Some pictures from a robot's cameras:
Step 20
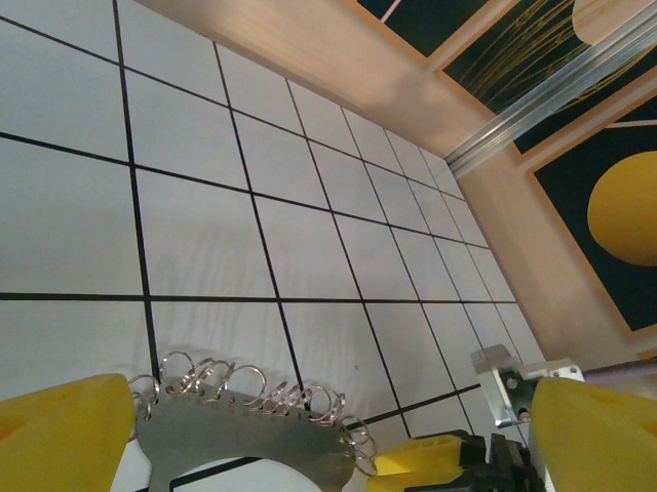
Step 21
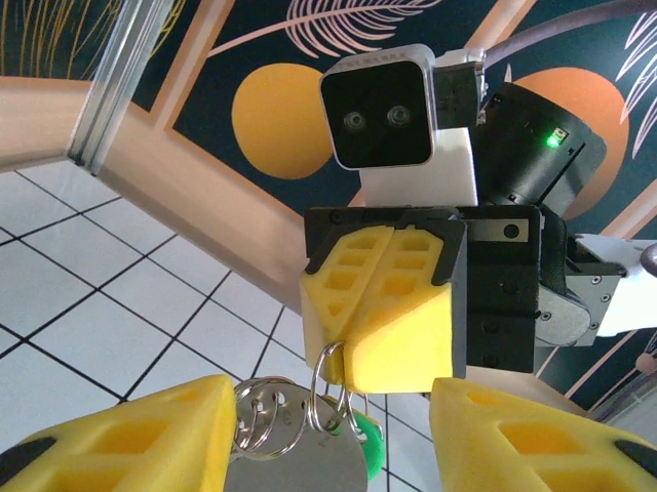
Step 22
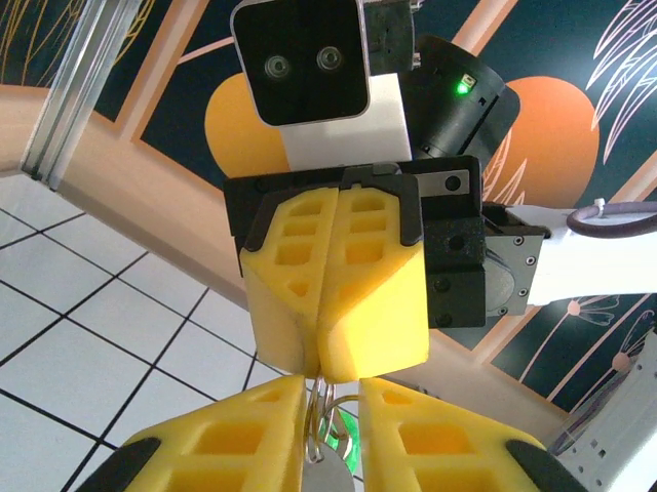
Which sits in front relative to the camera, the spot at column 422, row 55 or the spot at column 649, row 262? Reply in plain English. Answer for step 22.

Out of the spot at column 422, row 55 and the spot at column 649, row 262, closest to the camera is the spot at column 422, row 55.

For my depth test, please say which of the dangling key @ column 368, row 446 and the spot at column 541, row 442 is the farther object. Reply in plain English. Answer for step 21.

Comparing the dangling key @ column 368, row 446 with the spot at column 541, row 442, the object at greater depth is the dangling key @ column 368, row 446.

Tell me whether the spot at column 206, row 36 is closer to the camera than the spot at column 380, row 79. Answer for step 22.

Nope.

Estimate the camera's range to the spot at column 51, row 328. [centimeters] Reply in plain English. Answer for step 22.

From where the picture was taken, the spot at column 51, row 328 is about 38.1 centimeters away.

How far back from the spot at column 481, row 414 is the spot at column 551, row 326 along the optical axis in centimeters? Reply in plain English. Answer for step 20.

How much farther the spot at column 551, row 326 is than the spot at column 481, row 414 from the camera: 27.2 centimeters.

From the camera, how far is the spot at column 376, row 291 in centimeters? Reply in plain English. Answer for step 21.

The spot at column 376, row 291 lies at roughly 12.3 centimeters from the camera.

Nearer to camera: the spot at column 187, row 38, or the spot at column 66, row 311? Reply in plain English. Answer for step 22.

For the spot at column 187, row 38 versus the spot at column 66, row 311, closer to the camera is the spot at column 66, row 311.

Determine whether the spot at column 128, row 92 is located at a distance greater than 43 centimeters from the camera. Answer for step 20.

Nope.

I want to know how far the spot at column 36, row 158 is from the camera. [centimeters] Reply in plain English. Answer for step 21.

Looking through the camera, the spot at column 36, row 158 is about 59.5 centimeters away.

